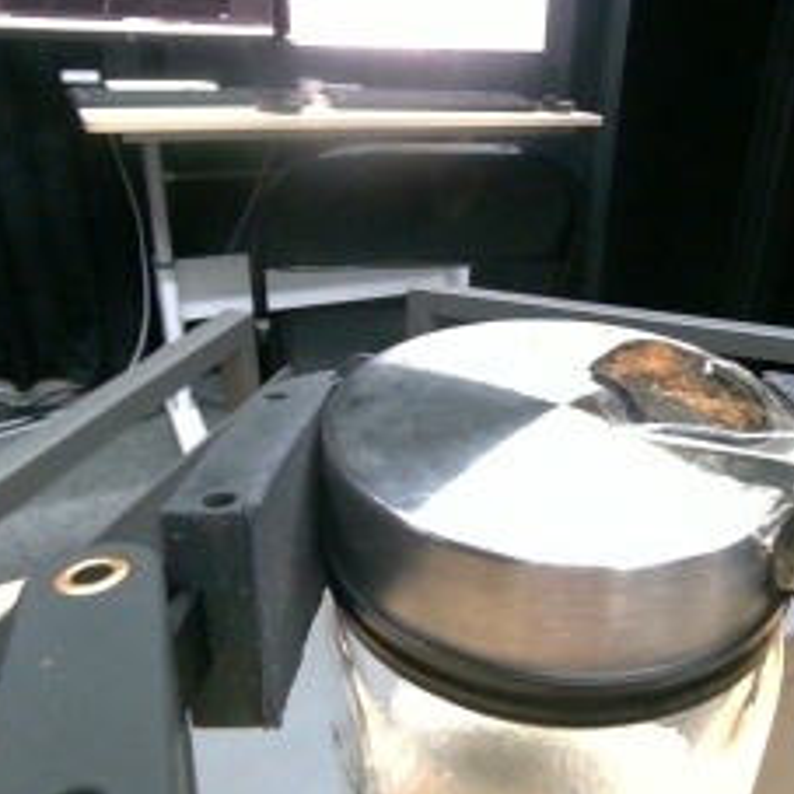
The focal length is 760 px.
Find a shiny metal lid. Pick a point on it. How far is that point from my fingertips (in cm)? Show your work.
Where the fingertips would meet: at (536, 436), depth ≈ 11.4 cm
Shiny metal lid: at (568, 463), depth ≈ 7.9 cm
Ahead = object depth − fingertip depth = 7.9 − 11.4 = -3.5 cm
Right of the fingertips ≈ 0.0 cm
Down from the fingertips ≈ 0.1 cm
Total distance = √(ahead² + right² + down²) = √((-3.5)² + 0.0² + 0.1²) = 3.5 cm
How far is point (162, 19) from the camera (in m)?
1.767
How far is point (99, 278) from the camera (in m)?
2.069
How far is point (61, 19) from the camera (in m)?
1.674
